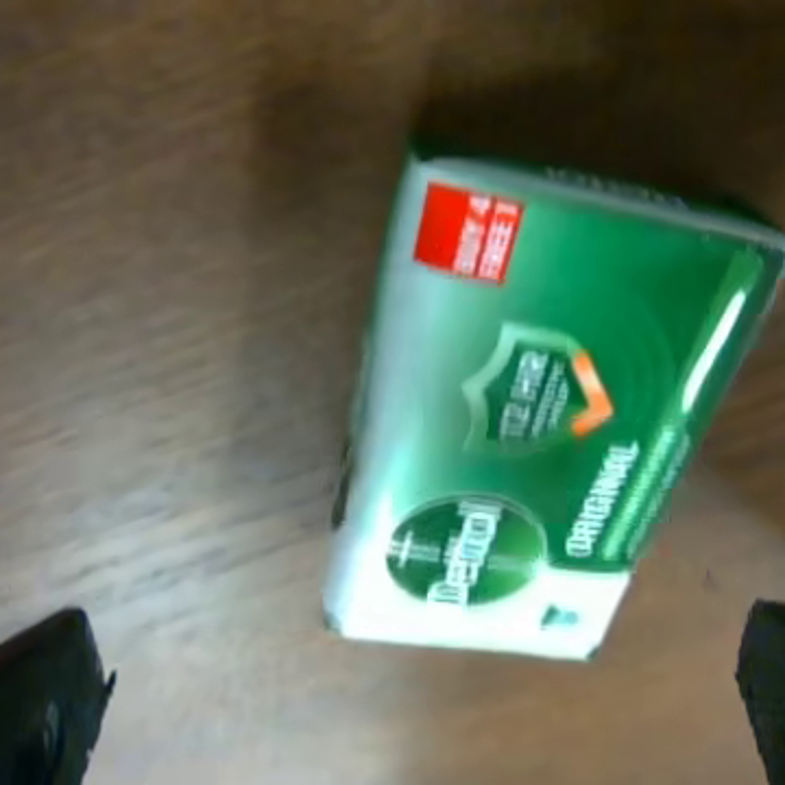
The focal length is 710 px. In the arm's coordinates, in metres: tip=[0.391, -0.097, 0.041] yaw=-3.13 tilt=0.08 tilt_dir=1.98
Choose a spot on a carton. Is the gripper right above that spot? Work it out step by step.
Carton: pixel (548, 415)
Spot straight below the gripper: (422, 528)
Offset right in the image ≈ 0.018 m
Offset up in the image ≈ 0.023 m
Image right, in the arm's axes = (cos(yaw), sin(yaw)) = (cos(-3.13), sin(-3.13)) = (-1.000, -0.012)
Image up, in the arm's axes = (-sin(yaw), cos(yaw)) = (0.012, -1.000)
Move = offset right * image right + offset up * image up = 0.018 * (-1.000, -0.012) + 0.023 * (0.012, -1.000) = (-0.018, -0.023) m
Target = tip + move = (0.391, -0.097) + (-0.018, -0.023) = (0.373, -0.120) m
Length of the move = sqrt((-0.018)^2 + (-0.023)^2) = 0.029 m
Lined up (within 0.02 m)? 0.029 >= 0.02, so no
